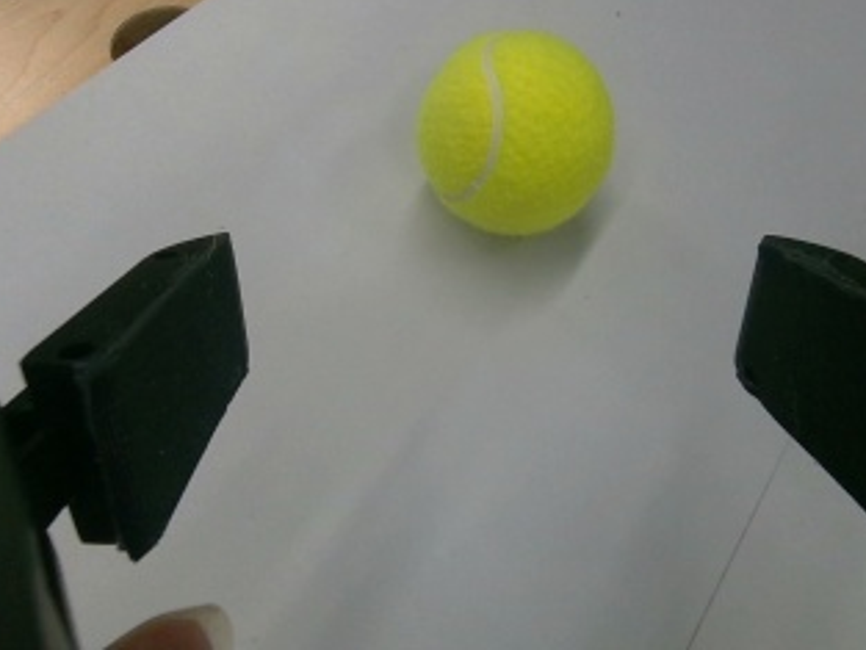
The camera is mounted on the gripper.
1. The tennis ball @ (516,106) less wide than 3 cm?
No.
